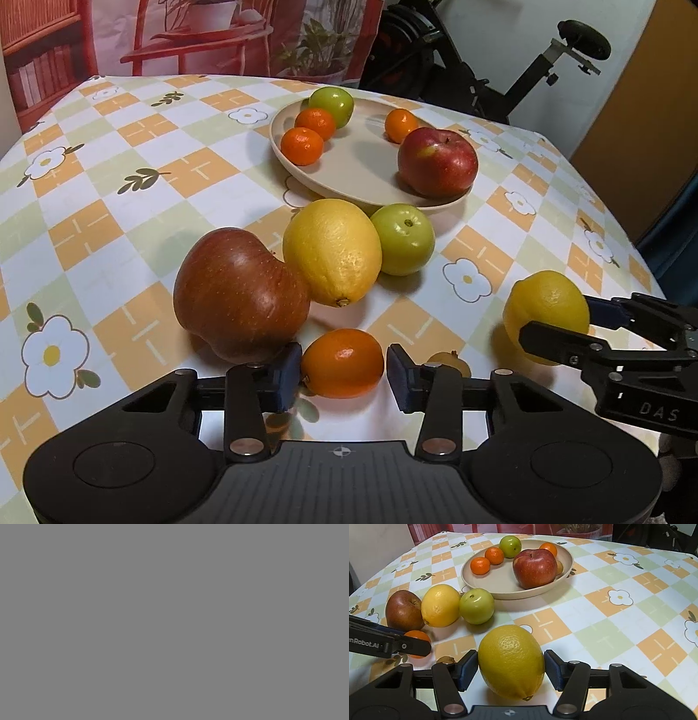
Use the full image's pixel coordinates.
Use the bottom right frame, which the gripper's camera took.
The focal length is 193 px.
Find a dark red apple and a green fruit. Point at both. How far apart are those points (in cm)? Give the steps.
Dark red apple: pixel (404, 610), depth ≈ 23.3 cm
Green fruit: pixel (477, 605), depth ≈ 23.5 cm
Difference across the image ≈ 10.3 cm
Depth difference = 23.5 - 23.3 = 0.2 cm
Distance = √(difference across the image² + depth difference²) = √(10.3² + 0.2²) = 10.3 cm
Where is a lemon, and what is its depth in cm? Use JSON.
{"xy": [440, 605], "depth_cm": 23.4}
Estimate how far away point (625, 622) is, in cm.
21.7
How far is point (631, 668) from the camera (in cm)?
16.8
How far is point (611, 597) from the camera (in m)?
0.260
